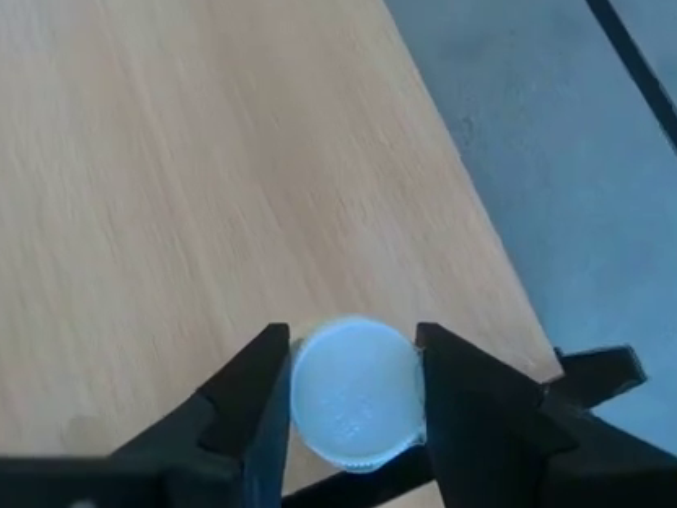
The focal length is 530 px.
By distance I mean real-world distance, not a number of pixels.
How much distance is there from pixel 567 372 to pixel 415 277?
0.056 meters

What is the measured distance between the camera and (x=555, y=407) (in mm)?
73

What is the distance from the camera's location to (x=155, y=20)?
0.189 m

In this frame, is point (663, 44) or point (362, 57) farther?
point (663, 44)

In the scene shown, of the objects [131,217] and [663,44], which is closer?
[131,217]

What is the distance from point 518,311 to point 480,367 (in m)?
0.107

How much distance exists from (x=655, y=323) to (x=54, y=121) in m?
1.434

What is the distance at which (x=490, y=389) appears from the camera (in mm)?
78

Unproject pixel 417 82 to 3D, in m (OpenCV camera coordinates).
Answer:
(0.029, -0.065, 0.203)

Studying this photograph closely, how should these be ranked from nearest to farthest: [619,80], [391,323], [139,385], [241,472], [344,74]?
[241,472]
[139,385]
[391,323]
[344,74]
[619,80]

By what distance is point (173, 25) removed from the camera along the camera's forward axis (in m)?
0.190

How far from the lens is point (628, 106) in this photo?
147.2cm

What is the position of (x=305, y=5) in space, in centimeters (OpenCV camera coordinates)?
(-1.3, -9.6, 20.3)

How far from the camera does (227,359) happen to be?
161 millimetres

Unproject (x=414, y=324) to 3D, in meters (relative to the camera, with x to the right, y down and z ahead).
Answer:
(0.025, 0.024, 0.177)

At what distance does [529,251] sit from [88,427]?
125.2 centimetres

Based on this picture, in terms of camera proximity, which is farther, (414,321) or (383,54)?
(383,54)

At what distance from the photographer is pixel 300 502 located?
0.414ft

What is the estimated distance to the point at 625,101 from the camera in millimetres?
1475

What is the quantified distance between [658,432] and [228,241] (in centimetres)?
136.6

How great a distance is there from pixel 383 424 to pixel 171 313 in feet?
0.303

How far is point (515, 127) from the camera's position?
1.374 metres

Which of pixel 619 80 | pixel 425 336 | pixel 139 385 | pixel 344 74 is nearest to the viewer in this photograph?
pixel 425 336
